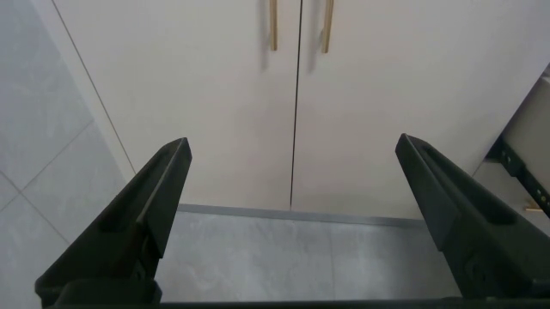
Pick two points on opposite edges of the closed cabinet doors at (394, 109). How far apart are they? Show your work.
Real size ≈ 41.7 cm
Edge pixels: (298, 109), (516, 109)
Size in the image = 516 - 298 = 218 px
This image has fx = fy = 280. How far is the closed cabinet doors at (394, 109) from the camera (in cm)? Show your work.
Distance = focal length * real size / size in the image = 280 * 41.7 / 218 = 53.6 cm
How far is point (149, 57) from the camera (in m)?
0.502
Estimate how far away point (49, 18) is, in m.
0.466
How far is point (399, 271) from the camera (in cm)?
77.1
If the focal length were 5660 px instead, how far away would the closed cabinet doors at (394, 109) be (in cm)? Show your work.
Distance = focal length * real size / size in the image = 5660 * 41.7 / 218 = 1082.7 cm
